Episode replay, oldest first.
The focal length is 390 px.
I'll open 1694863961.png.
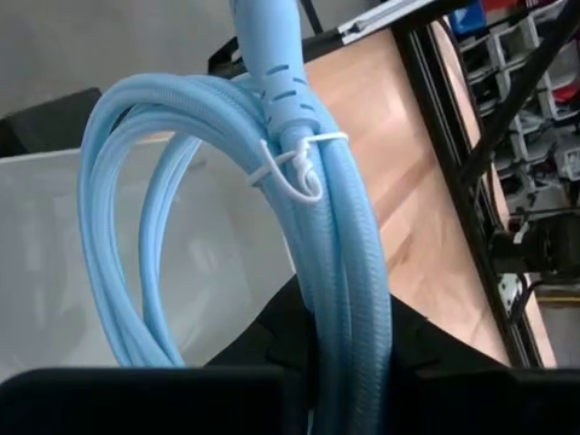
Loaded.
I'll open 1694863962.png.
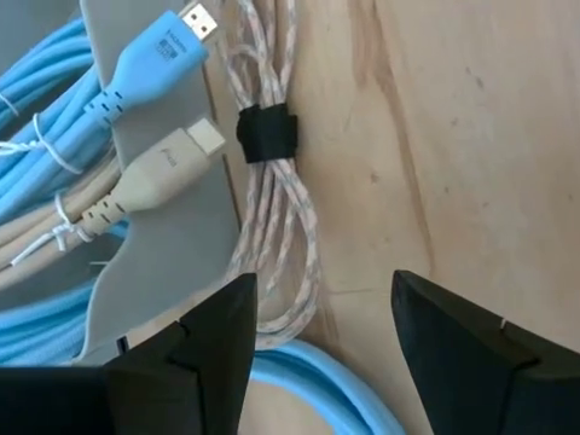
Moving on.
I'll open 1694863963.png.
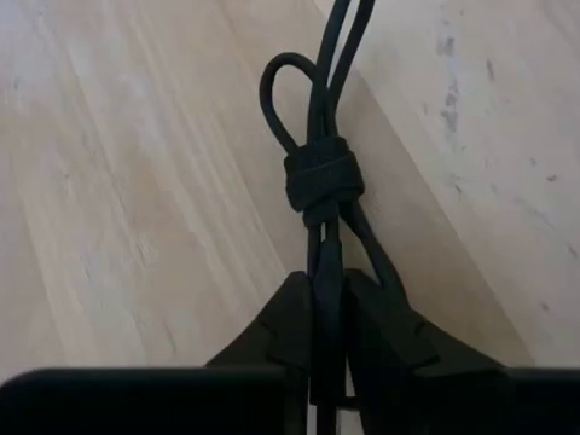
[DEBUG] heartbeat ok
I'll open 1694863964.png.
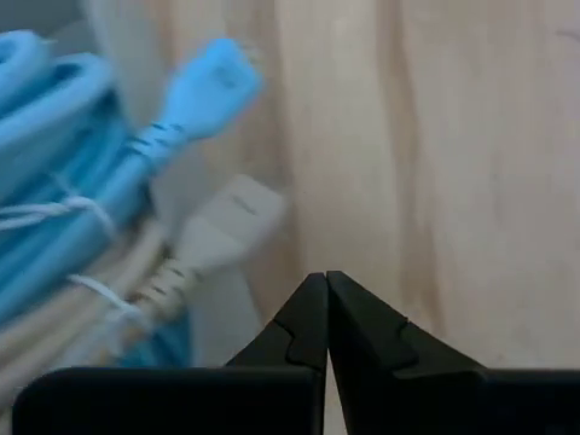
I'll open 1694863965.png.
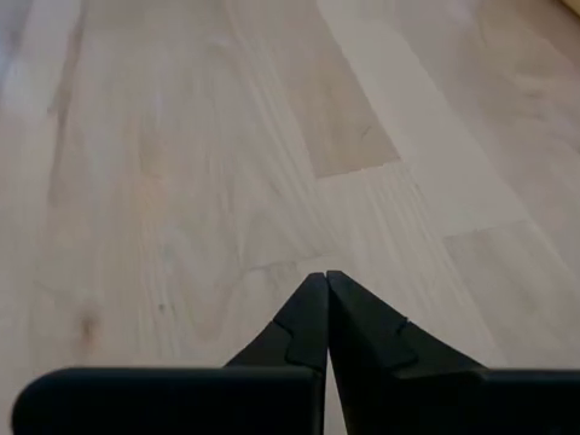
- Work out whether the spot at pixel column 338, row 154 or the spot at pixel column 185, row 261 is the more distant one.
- the spot at pixel column 338, row 154
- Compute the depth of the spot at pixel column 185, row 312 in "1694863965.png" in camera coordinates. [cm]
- 14 centimeters
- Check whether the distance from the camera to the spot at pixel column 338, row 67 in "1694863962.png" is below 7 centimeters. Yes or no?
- no
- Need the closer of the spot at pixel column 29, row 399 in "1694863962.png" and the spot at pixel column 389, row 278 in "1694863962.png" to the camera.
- the spot at pixel column 29, row 399 in "1694863962.png"
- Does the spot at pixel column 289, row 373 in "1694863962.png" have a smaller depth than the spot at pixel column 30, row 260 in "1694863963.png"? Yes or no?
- no
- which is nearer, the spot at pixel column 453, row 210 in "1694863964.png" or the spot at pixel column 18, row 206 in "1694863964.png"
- the spot at pixel column 18, row 206 in "1694863964.png"
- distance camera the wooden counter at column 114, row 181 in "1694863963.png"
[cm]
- 11 centimeters
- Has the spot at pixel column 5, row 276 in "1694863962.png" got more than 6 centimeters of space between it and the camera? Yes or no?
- yes
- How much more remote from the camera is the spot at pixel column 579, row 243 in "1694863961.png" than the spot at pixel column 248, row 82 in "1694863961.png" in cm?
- 40 centimeters
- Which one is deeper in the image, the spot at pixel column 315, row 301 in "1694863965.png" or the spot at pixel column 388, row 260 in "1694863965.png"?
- the spot at pixel column 388, row 260 in "1694863965.png"
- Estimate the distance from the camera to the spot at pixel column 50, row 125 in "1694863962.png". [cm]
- 13 centimeters
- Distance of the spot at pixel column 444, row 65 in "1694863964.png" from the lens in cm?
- 14 centimeters
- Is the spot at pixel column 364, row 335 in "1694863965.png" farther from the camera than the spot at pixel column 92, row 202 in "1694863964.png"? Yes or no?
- no
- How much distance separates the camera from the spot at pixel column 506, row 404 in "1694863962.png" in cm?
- 6 centimeters
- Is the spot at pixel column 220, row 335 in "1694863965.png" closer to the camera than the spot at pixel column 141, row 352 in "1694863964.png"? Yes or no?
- no
